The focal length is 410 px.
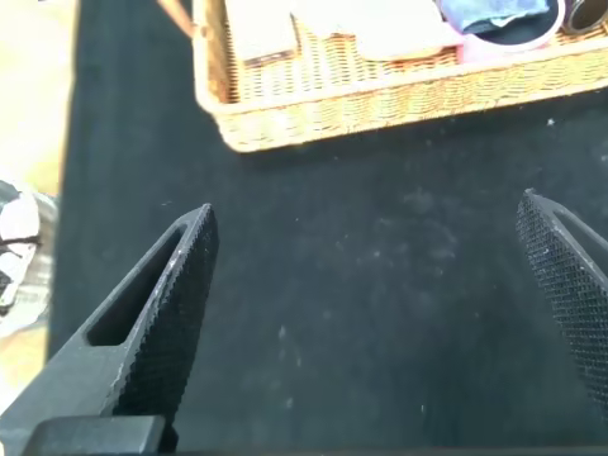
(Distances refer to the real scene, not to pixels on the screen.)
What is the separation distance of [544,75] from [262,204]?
27.8cm

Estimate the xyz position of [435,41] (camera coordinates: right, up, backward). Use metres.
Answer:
(0.123, 0.175, -0.373)

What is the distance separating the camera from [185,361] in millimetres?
99

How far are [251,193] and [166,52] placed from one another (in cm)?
22.0

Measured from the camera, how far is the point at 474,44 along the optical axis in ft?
1.13

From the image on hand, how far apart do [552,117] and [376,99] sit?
175mm

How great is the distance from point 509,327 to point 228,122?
29.7 cm

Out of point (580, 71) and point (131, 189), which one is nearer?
point (580, 71)

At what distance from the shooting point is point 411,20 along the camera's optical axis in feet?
1.27

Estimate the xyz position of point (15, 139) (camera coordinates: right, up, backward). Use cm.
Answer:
(-32.2, 9.9, -48.0)

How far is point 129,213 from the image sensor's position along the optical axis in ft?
1.36

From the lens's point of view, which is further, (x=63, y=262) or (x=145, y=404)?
(x=63, y=262)

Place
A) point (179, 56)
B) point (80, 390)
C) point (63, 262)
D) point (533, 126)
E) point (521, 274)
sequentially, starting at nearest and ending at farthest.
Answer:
1. point (80, 390)
2. point (521, 274)
3. point (533, 126)
4. point (63, 262)
5. point (179, 56)

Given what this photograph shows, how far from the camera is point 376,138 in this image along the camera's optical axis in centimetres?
39.8

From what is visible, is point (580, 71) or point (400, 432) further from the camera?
point (580, 71)

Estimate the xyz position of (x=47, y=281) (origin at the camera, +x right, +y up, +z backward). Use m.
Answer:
(-0.241, -0.051, -0.403)

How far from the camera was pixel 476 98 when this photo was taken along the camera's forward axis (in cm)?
36.6

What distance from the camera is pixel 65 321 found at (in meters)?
0.38

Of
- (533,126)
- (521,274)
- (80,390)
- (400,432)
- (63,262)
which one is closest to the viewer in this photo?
(80,390)

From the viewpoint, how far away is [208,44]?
15.33 inches

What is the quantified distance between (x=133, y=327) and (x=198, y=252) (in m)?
0.03

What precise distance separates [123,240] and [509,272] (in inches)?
13.90

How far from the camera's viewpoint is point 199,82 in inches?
14.63
